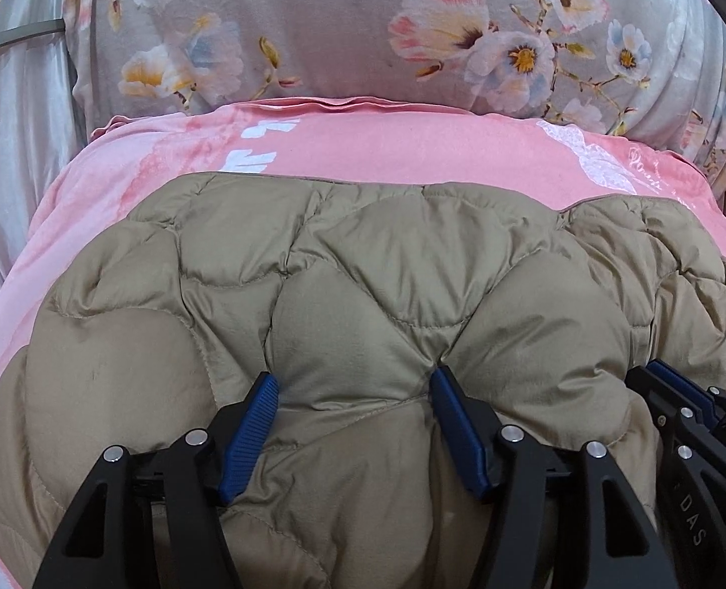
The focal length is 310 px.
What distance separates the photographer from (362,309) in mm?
120

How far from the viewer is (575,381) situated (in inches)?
3.38

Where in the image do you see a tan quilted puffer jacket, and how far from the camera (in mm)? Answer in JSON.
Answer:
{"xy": [353, 281], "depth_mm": 127}

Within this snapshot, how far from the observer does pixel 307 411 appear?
4.43 inches

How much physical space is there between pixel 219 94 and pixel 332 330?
62.4cm

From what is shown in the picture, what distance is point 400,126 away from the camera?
0.439 metres

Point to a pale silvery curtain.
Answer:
[8,146]

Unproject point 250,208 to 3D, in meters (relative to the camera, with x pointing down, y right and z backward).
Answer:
(-0.045, -0.059, -0.150)

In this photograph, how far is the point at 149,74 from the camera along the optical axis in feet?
1.275

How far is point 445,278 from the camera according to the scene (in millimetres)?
122

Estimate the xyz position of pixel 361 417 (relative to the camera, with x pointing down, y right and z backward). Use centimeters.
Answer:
(4.5, 0.0, -10.7)

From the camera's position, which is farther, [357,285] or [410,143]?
[410,143]

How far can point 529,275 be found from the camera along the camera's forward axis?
11.7 cm

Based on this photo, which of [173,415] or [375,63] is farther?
[375,63]

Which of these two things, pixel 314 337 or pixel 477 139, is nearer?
pixel 314 337

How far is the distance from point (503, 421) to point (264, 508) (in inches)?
3.59

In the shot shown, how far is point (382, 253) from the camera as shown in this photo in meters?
0.132

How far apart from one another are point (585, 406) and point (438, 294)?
72mm

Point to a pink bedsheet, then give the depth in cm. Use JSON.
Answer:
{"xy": [403, 141], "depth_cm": 40.3}
